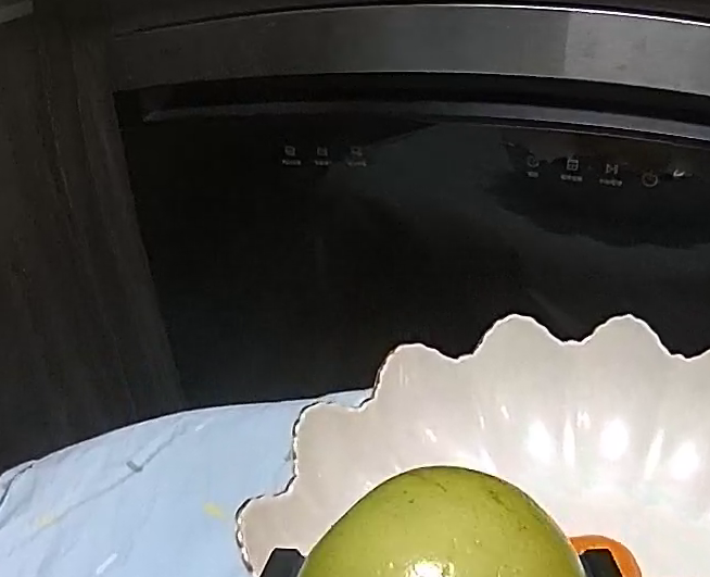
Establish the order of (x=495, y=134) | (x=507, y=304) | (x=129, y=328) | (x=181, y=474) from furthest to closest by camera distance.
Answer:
(x=129, y=328) > (x=507, y=304) > (x=495, y=134) > (x=181, y=474)

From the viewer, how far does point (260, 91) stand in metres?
0.506

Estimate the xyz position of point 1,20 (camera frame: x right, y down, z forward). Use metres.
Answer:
(-0.295, -0.230, 0.468)

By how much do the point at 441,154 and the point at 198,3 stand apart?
0.228 m

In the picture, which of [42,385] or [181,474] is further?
[42,385]

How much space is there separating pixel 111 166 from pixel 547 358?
0.439 metres

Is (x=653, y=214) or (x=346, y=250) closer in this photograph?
(x=653, y=214)

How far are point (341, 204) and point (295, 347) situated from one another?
156 mm

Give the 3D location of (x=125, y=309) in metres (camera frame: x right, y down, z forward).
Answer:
(-0.233, 0.015, 0.652)

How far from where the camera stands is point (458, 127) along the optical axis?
1.516 ft

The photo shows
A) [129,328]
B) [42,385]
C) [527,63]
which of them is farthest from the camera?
[129,328]

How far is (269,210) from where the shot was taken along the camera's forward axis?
1.818ft

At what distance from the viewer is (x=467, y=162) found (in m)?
0.472

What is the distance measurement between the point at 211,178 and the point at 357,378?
0.734 feet

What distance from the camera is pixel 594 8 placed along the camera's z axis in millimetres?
389

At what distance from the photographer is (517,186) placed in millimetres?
467

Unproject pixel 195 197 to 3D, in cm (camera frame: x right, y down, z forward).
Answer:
(-14.0, -8.2, 57.4)

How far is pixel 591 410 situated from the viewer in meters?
0.326

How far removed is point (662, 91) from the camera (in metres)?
0.397

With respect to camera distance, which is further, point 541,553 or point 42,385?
point 42,385

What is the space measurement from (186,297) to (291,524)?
0.413 meters

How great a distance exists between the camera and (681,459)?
303 mm

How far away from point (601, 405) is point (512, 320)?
0.213 feet
